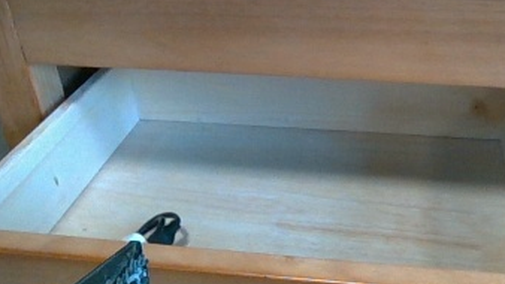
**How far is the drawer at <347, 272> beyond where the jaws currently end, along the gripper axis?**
4.1 inches

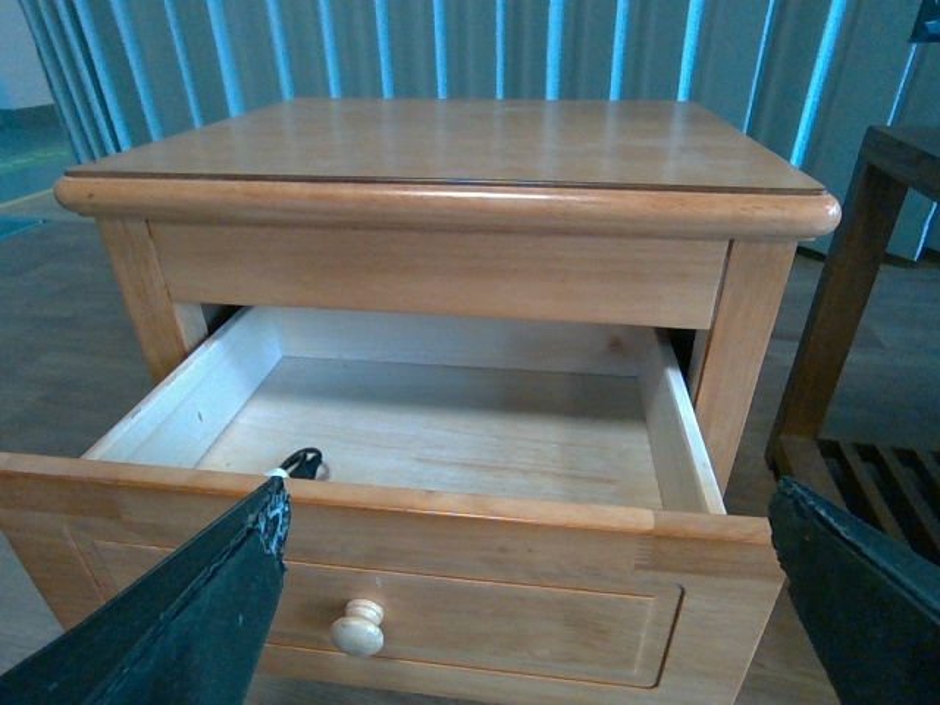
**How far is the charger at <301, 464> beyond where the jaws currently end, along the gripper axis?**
9.0 inches

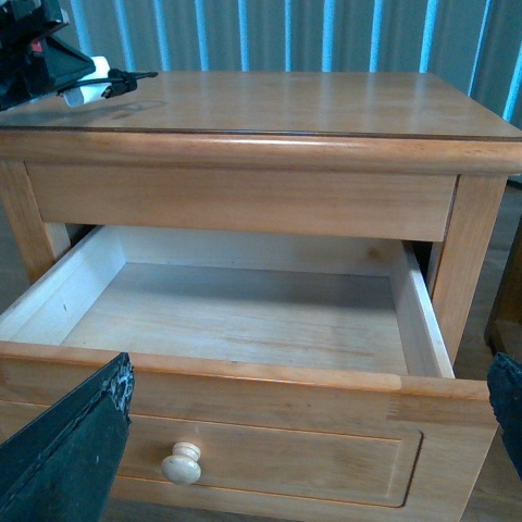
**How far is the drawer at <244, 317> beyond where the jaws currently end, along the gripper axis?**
11.7 inches

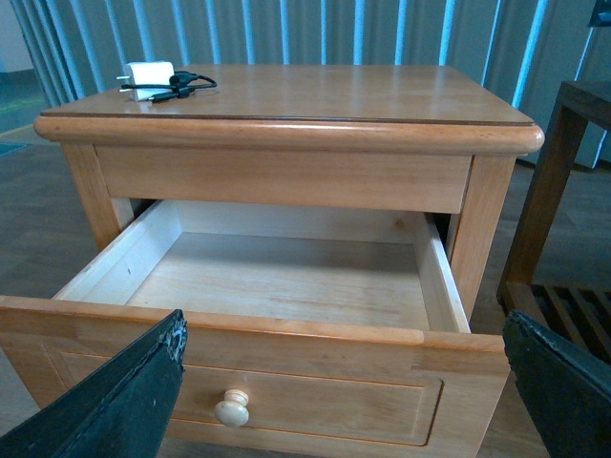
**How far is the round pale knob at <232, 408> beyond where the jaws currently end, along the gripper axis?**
3.6 inches

